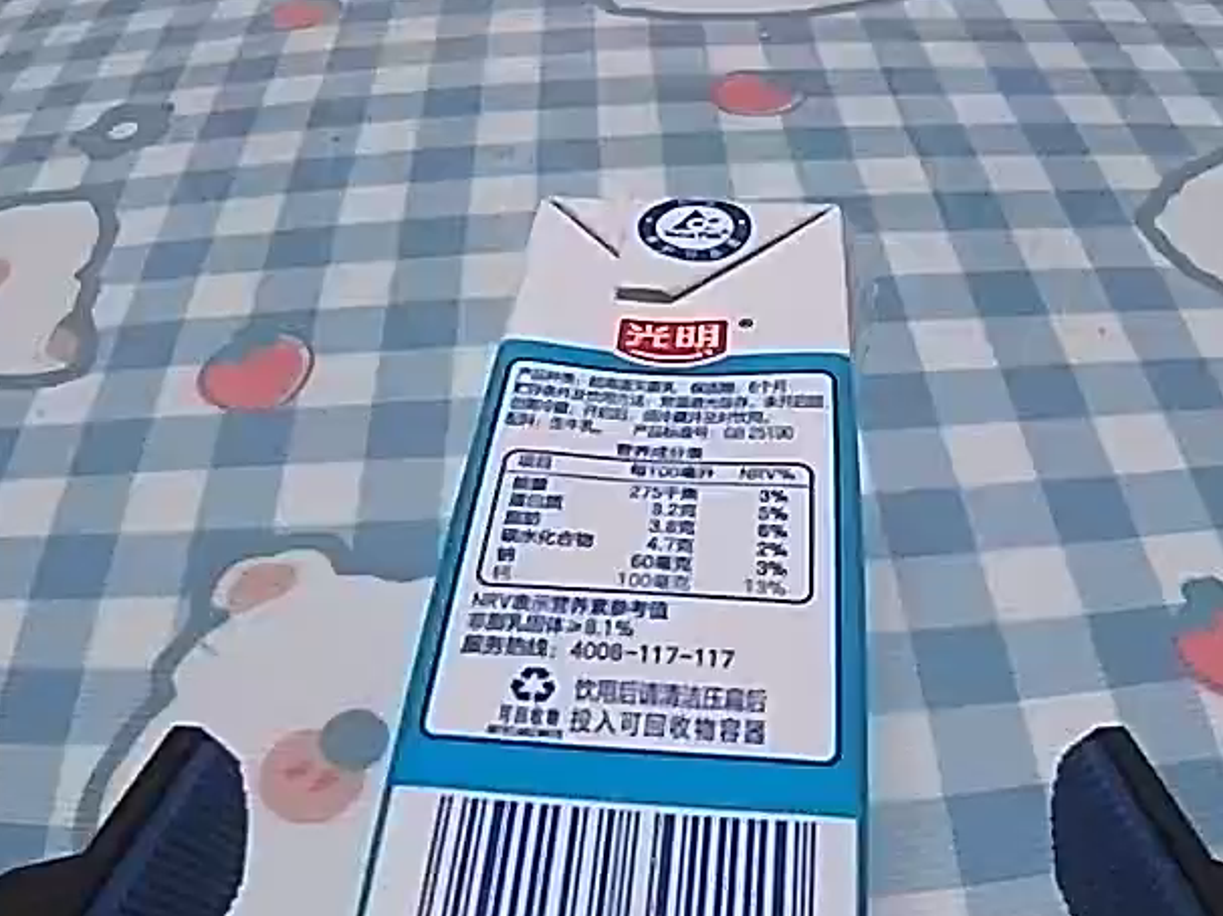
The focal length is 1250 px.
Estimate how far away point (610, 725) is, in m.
0.11
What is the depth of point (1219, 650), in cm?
18.6
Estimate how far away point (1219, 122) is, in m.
0.30
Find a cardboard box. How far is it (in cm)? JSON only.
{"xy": [612, 894], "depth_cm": 9.5}
